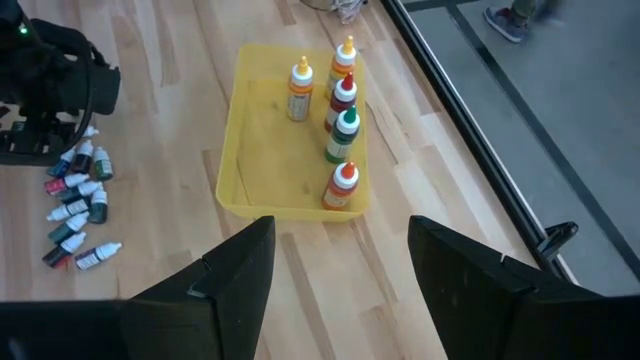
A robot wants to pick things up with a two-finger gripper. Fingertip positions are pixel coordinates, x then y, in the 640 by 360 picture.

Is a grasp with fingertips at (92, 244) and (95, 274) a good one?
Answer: Yes

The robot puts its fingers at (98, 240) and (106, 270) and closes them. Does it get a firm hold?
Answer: Yes

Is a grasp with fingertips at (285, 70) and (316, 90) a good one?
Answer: Yes

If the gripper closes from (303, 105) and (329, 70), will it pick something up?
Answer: No

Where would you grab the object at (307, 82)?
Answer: [[282, 78], [319, 83]]

